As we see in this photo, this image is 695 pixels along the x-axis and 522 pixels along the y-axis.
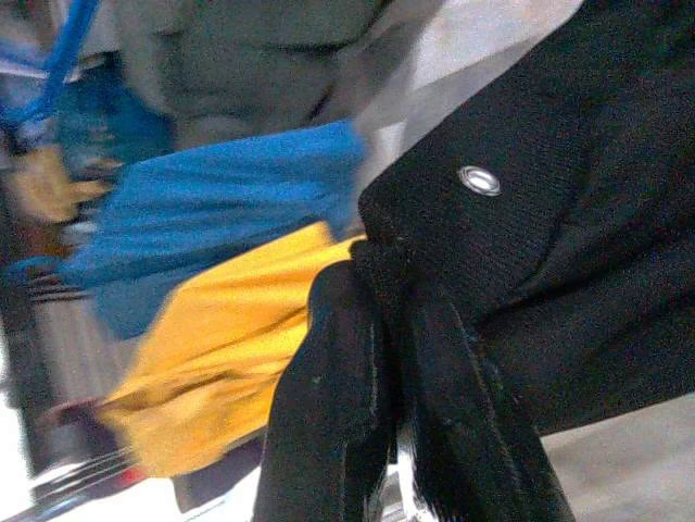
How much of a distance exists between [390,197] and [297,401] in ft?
0.172

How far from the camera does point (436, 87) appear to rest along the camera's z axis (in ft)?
3.002

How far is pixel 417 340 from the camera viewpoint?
6.8cm

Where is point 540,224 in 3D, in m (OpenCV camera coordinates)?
(0.042, -0.008, 0.097)

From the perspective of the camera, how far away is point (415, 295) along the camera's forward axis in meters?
0.076

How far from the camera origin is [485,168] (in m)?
0.102

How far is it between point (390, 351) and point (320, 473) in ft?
0.078

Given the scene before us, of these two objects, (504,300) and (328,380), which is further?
(504,300)

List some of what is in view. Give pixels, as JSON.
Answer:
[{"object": "metal snap", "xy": [478, 178]}]

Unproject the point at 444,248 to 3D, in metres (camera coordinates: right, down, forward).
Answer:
(0.020, -0.003, 0.095)

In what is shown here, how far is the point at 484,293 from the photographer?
95 mm

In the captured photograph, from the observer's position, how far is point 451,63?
88.8cm

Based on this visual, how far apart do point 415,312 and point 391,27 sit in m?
1.018

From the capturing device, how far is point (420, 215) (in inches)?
3.79

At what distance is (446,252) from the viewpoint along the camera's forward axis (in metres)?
0.095

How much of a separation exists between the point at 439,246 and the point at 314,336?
3.8 centimetres

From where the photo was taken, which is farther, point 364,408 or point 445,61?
point 445,61
